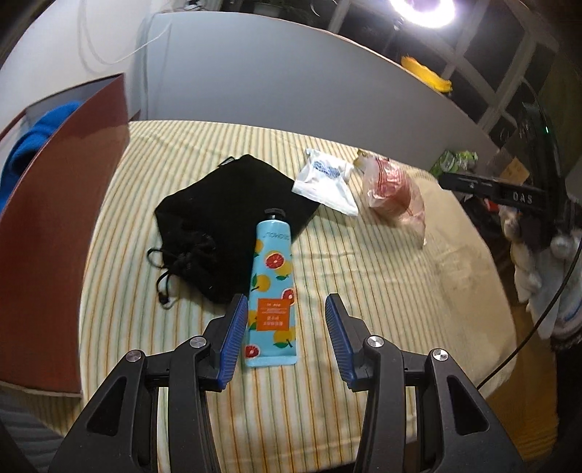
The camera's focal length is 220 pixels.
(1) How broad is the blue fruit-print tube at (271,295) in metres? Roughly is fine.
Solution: 0.03 m
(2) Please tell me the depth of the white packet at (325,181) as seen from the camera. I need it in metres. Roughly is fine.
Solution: 0.24 m
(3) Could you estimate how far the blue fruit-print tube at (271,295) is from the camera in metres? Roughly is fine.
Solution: 0.15 m
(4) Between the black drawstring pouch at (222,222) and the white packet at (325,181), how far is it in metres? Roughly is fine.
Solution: 0.14 m
